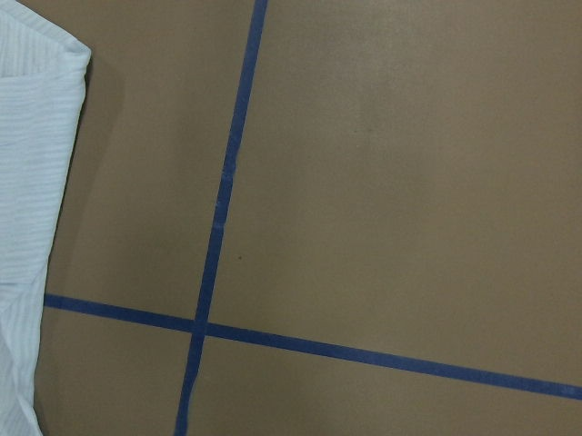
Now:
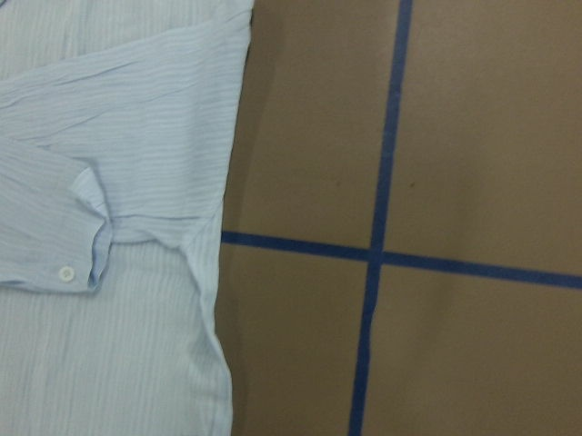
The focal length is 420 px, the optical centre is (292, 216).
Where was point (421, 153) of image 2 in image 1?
[251, 227]
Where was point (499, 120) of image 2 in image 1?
[326, 199]
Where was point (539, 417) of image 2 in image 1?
out of view
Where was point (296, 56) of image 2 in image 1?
[133, 118]
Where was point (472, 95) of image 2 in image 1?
[303, 173]
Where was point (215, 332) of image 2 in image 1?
[33, 399]
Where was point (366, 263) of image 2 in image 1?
[190, 335]
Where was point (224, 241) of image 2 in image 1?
[48, 305]
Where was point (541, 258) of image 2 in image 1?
[355, 336]
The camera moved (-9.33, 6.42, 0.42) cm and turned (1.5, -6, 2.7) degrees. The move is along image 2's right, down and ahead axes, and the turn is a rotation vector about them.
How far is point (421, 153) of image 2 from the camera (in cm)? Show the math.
Same point in image 1: (251, 227)
Lens distortion: small
With the camera's turn undone = (251, 227) rotated by (-1.5, 6, -2.7) degrees = (296, 239)
Shift in x = 296 − 421 = -125 px
Pixels from centre = 296 − 292 = 4 px
Depth = (focal length × move right − pixels from centre × move ahead) / shift = (420 × (-9.33) − 4 × 0.42) / (-125) = (-3918.6 − 1.68) / (-125) = -3920.28 / (-125) = 31.4 cm
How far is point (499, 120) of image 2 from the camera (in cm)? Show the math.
Same point in image 1: (326, 199)
Lens distortion: small
With the camera's turn undone = (326, 199) rotated by (-1.5, 6, -2.7) degrees = (370, 207)
Shift in x = 370 − 499 = -129 px
Pixels from centre = 370 − 292 = 78 px
Depth = (focal length × move right − pixels from centre × move ahead) / shift = (420 × (-9.33) − 78 × 0.42) / (-129) = (-3918.6 − 32.76) / (-129) = -3951.36 / (-129) = 30.6 cm
